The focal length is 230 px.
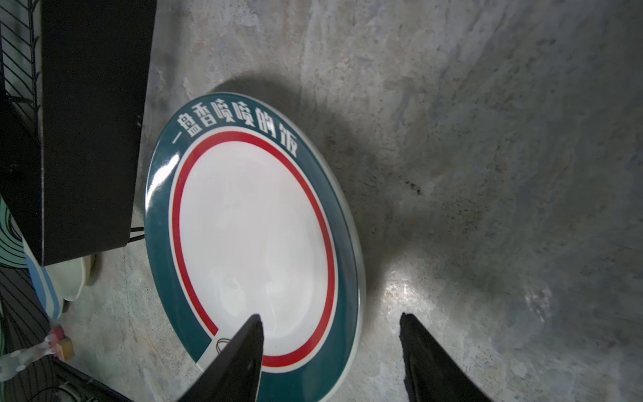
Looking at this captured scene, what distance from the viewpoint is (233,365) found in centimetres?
6.6

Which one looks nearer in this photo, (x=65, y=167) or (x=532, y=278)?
(x=532, y=278)

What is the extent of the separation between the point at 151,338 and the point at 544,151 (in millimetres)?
393

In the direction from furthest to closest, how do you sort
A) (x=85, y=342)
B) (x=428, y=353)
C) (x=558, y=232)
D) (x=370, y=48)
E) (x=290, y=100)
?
(x=85, y=342), (x=290, y=100), (x=370, y=48), (x=558, y=232), (x=428, y=353)

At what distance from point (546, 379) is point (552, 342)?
1.7cm

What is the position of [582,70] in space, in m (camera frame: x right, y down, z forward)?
(0.091, -0.043, 0.081)

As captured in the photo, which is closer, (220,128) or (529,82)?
(529,82)

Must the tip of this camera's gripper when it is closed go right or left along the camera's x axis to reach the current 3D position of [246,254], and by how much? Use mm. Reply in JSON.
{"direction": "left", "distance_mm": 59}

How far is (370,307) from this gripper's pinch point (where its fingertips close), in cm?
4.6

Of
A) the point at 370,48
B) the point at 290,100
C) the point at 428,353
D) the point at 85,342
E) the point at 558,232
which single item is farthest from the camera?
the point at 85,342

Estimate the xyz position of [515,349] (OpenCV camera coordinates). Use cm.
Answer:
(8.3, 6.4, 10.1)

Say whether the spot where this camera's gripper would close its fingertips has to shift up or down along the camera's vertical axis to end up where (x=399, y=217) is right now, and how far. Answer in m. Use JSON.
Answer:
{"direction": "up", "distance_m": 0.041}

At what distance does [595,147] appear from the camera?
82 millimetres

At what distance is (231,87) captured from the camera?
159mm

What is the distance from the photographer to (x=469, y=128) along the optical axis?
0.099 metres

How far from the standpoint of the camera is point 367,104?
118 millimetres

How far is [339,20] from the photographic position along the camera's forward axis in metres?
0.119

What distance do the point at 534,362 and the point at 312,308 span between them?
0.356 ft

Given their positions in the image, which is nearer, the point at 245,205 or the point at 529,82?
the point at 529,82

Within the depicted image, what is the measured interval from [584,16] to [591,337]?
114 mm

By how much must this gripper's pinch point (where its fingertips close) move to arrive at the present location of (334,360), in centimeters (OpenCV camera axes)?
(0.3, 3.3, 2.8)

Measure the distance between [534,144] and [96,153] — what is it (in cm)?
25.6

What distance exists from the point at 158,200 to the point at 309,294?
14.1 centimetres

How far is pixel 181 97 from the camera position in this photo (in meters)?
0.186

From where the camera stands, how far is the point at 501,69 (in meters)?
0.092

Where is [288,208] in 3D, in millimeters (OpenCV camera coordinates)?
(-25, 6, 137)

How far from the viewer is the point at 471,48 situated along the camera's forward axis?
0.095m
